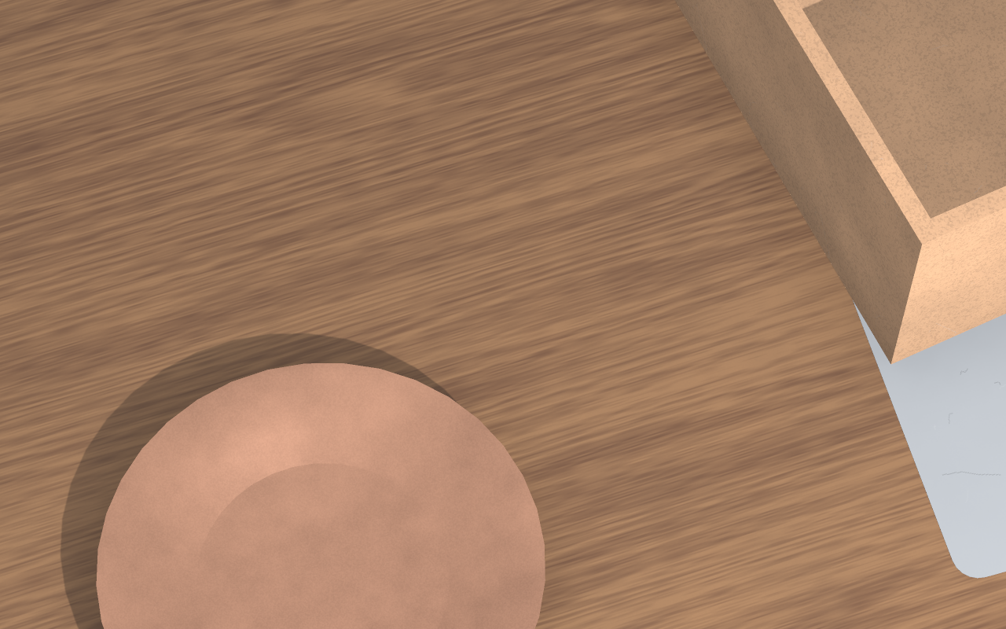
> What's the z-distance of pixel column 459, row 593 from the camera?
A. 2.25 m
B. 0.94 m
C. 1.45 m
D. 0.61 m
C.
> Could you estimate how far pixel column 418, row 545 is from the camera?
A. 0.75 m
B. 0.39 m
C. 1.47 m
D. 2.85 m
C.
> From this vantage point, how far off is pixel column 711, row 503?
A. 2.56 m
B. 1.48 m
B.
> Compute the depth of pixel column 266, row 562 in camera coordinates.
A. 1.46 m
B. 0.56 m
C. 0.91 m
A.
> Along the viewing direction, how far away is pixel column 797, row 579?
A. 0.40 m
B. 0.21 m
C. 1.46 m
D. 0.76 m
C.
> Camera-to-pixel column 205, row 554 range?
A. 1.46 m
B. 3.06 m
A.
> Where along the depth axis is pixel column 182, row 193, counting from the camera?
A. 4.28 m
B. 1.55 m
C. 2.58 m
B.
